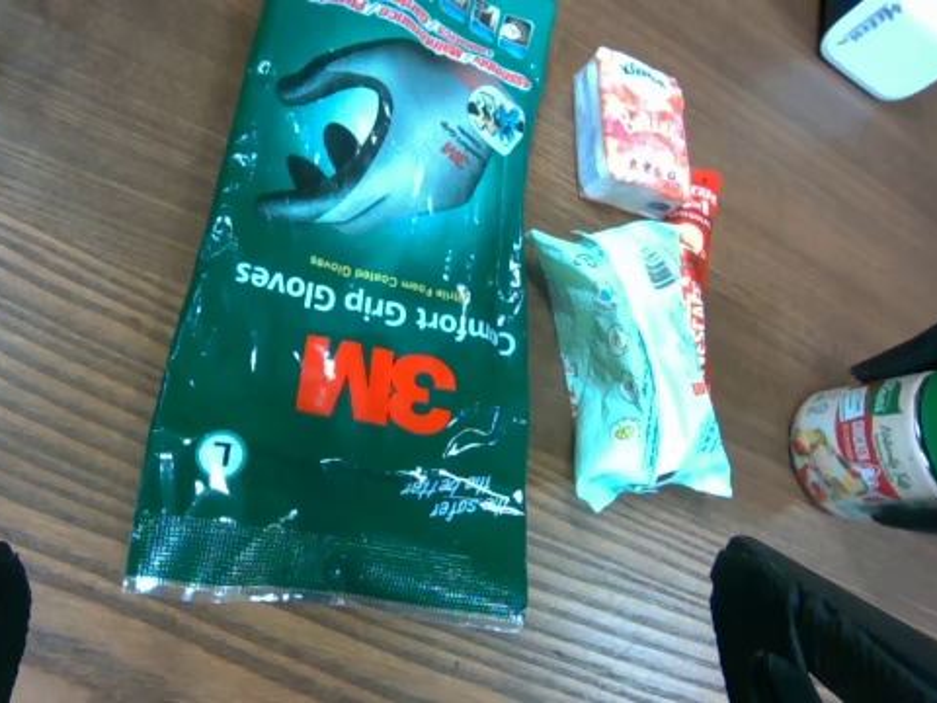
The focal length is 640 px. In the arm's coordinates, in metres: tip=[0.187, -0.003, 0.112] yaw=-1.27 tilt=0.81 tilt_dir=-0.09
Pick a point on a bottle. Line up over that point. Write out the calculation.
Bottle: pixel (900, 438)
Where the gripper would land: (239, 553)
Error right in the image ≈ 0.278 m
Error up in the image ≈ 0.048 m
Image right, in the arm's axes = (cos(yaw), sin(yaw)) = (cos(-1.27), sin(-1.27)) = (0.296, -0.955)
Image up, in the arm's axes = (-sin(yaw), cos(yaw)) = (0.955, 0.296)
Move = error right × image right + error up × image up = 0.278 × (0.296, -0.955) + 0.048 × (0.955, 0.296) = (0.128, -0.251) m
Target = tip + move = (0.187, -0.003) + (0.128, -0.251) = (0.315, -0.254) m
Distance to move = √(0.128² + (-0.251)²) = 0.282 m
Lined up before moving (within 0.02 m)? 0.282 ≥ 0.02, so no
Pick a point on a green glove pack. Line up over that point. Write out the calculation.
Green glove pack: pixel (332, 485)
Where the gripper would land: (239, 553)
Error right in the image ≈ 0.029 m
Error up in the image ≈ 0.022 m
Image right, in the arm's axes = (cos(yaw), sin(yaw)) = (cos(-1.27), sin(-1.27)) = (0.296, -0.955)
Image up, in the arm's axes = (-sin(yaw), cos(yaw)) = (0.955, 0.296)
Move = error right × image right + error up × image up = 0.029 × (0.296, -0.955) + 0.022 × (0.955, 0.296) = (0.030, -0.021) m
Target = tip + move = (0.187, -0.003) + (0.030, -0.021) = (0.217, -0.024) m
Distance to move = √(0.030² + (-0.021)²) = 0.037 m
Lined up before moving (within 0.02 m)? 0.037 ≥ 0.02, so no
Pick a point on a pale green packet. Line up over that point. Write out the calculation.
Pale green packet: pixel (649, 430)
Where the gripper would land: (239, 553)
Error right in the image ≈ 0.149 m
Error up in the image ≈ 0.046 m
Image right, in the arm's axes = (cos(yaw), sin(yaw)) = (cos(-1.27), sin(-1.27)) = (0.296, -0.955)
Image up, in the arm's axes = (-sin(yaw), cos(yaw)) = (0.955, 0.296)
Move = error right × image right + error up × image up = 0.149 × (0.296, -0.955) + 0.046 × (0.955, 0.296) = (0.088, -0.129) m
Target = tip + move = (0.187, -0.003) + (0.088, -0.129) = (0.275, -0.132) m
Distance to move = √(0.088² + (-0.129)²) = 0.156 m
Lined up before moving (within 0.02 m)? 0.156 ≥ 0.02, so no
